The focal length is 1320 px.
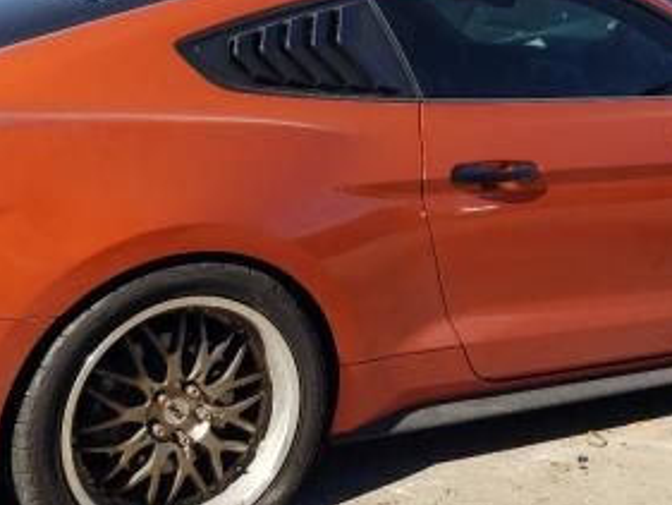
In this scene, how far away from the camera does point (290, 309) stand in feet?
10.4

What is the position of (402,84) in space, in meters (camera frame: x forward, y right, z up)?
(3.39, 0.17, 0.43)

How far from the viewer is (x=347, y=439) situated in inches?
135

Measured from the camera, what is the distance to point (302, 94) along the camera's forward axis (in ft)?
10.7

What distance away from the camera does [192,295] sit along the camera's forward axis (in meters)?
3.04

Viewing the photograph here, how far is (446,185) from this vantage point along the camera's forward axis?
3.35m

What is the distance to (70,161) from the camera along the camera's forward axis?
289 cm

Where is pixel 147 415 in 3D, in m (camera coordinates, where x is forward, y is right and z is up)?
(3.10, -0.45, -0.38)

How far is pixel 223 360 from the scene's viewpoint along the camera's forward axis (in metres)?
3.20

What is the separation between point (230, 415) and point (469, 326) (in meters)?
0.69

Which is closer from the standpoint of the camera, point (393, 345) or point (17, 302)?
point (17, 302)

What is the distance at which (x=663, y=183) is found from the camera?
12.2 feet

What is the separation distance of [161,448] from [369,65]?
43.0 inches

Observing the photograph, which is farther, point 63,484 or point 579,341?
point 579,341

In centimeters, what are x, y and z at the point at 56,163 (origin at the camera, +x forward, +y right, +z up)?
(288, -61, 19)

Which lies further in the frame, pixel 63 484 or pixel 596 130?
pixel 596 130

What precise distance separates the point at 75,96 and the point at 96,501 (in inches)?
37.0

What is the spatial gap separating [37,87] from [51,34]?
190 mm

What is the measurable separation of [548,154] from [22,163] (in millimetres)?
1414

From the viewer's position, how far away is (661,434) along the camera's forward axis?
13.3 feet

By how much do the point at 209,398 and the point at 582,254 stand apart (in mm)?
1123
